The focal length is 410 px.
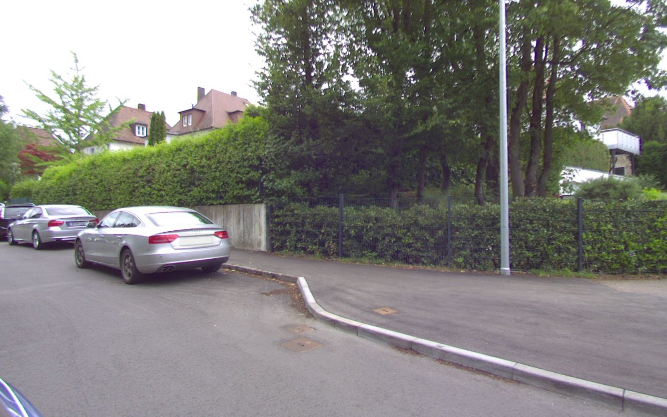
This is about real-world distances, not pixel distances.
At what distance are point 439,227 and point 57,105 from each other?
37.0m

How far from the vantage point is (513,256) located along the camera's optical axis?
8.01m

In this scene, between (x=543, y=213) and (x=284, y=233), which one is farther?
(x=284, y=233)

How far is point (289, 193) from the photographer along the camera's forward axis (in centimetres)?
1146

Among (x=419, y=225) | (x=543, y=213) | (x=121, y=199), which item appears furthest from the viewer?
(x=121, y=199)

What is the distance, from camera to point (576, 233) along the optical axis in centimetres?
859

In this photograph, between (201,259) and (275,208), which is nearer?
(201,259)

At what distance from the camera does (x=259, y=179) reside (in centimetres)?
1106

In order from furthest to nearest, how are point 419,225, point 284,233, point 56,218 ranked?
point 56,218 > point 284,233 > point 419,225

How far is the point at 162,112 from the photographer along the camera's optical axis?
2604 centimetres

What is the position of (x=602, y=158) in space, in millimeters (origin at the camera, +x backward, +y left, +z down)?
(-21524, -14381, -2576)

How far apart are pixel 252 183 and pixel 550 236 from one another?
7895 millimetres

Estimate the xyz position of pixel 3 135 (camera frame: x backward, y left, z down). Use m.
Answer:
(-34.10, 27.19, -5.87)

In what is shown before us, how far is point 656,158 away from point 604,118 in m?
22.6

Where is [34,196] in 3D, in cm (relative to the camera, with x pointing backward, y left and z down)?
(-2869, 2067, -79)

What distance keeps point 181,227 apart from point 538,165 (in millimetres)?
17920

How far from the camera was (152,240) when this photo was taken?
7.13 m

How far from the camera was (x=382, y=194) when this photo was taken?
1360 centimetres

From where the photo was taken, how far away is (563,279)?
759 centimetres

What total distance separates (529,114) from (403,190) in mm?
5631

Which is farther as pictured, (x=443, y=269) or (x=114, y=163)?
(x=114, y=163)

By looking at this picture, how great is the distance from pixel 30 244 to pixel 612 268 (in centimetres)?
1630

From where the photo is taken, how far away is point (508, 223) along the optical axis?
7752mm
